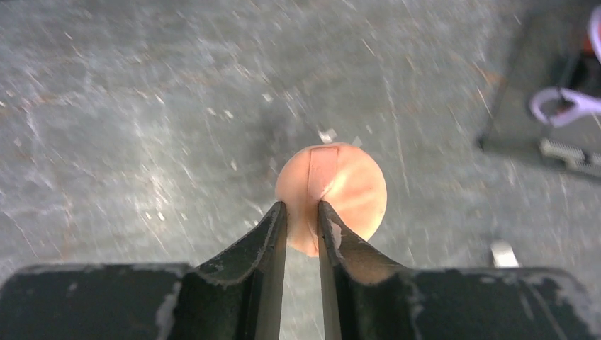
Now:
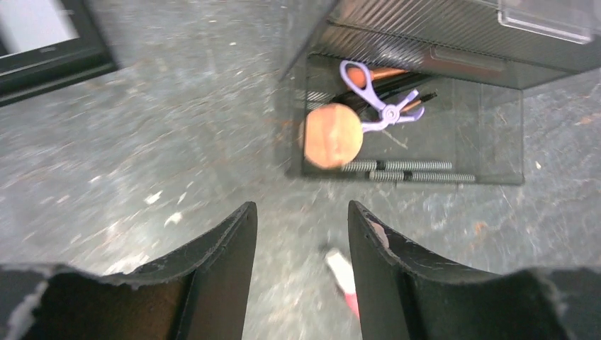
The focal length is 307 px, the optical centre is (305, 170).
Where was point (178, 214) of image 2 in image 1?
hidden
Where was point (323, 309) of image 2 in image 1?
hidden
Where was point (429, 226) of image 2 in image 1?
[598, 239]
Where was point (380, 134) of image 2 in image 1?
[587, 117]
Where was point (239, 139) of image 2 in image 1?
[436, 85]
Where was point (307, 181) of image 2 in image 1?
[493, 156]
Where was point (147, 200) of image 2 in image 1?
[319, 135]
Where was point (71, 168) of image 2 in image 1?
[245, 75]
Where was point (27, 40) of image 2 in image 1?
out of view
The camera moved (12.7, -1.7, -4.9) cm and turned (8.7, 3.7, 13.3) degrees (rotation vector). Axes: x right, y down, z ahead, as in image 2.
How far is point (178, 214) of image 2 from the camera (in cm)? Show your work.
Same point in image 1: hidden, so can't triangulate
Depth by eye: about 26.3 cm
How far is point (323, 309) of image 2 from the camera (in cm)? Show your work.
Same point in image 1: hidden, so can't triangulate
Depth by eye: about 29.8 cm
